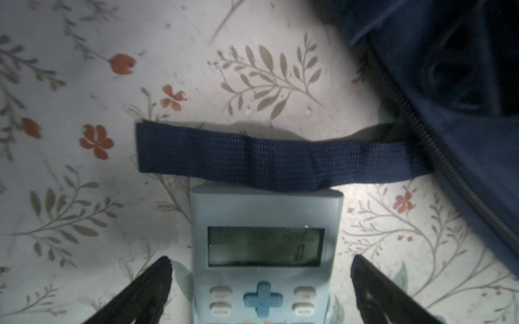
[request] How far does the arm still need to advance before the fingertips are even with the light-blue calculator located at <265, 235> (meters)? Use a full sentence.
[reply] Looking down the gripper's axis, the fingertips are behind the light-blue calculator located at <265, 235> by 0.009 metres.
[request] How far away from the fingertips is the navy strap located at <271, 164> (meters)? Use a full sentence.
[reply] The navy strap located at <271, 164> sits 0.050 metres from the gripper's fingertips.
[request] Lateral shift needed to align the end effector with the light-blue calculator located at <265, 235> (meters)? Use a full sentence.
[reply] Measured sideways from the fingers, the position of the light-blue calculator located at <265, 235> is 0.004 metres right.
[request] Should the TCP slide left or right to align with the zip located at <436, 153>? Tell me briefly.
[reply] The zip located at <436, 153> lies to the gripper's right.
